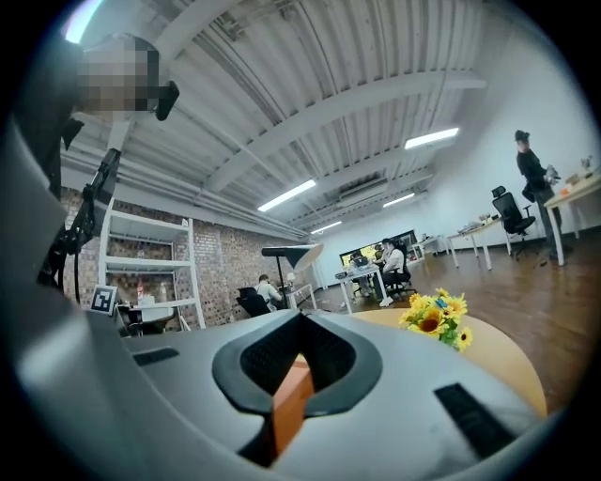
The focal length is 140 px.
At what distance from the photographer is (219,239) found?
286.3 cm

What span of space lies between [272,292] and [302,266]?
1.982 metres

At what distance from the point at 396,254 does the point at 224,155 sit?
3.632 m

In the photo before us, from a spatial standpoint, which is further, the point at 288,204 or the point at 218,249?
the point at 288,204

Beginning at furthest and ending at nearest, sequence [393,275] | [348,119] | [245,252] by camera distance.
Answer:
[245,252] → [393,275] → [348,119]

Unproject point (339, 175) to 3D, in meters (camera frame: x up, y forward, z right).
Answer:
(1.500, 3.147, 0.926)

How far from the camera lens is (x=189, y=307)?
178.6 cm

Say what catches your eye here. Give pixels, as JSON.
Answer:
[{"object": "orange box", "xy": [294, 399]}]

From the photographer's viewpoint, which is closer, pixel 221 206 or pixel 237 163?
pixel 237 163

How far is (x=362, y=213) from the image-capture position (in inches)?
194.68

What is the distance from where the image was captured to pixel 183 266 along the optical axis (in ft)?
4.708

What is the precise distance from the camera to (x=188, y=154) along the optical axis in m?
1.691

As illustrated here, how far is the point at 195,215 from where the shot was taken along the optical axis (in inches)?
96.37

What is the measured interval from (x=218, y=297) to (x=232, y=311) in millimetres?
404

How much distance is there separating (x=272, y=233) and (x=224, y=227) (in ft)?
5.624

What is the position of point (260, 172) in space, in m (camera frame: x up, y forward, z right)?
(1.288, 2.571, -0.786)

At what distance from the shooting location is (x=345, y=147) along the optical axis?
2474mm

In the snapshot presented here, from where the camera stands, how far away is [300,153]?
2444mm
